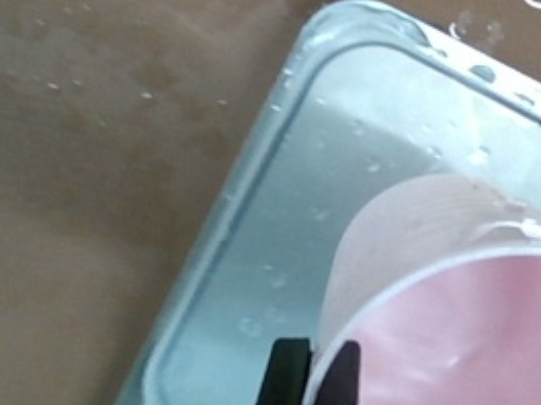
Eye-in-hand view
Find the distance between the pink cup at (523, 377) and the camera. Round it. 21 centimeters
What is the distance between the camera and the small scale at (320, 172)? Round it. 23 centimeters
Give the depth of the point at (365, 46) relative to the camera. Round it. 22 centimeters
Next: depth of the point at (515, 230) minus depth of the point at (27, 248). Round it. -13 centimeters
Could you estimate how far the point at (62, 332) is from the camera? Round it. 30 centimeters
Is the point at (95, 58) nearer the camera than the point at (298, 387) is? no
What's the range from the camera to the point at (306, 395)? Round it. 14 centimeters
